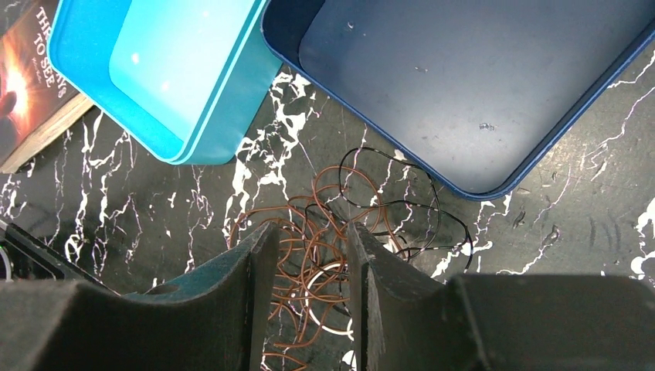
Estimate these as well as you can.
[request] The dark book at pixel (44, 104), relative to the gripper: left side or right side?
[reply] left
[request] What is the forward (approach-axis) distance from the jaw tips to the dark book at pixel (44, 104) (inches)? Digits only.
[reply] 9.0
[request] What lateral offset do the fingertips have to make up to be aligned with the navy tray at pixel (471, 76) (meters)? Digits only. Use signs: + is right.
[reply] 0.105
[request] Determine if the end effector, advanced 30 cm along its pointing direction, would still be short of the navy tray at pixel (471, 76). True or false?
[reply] false
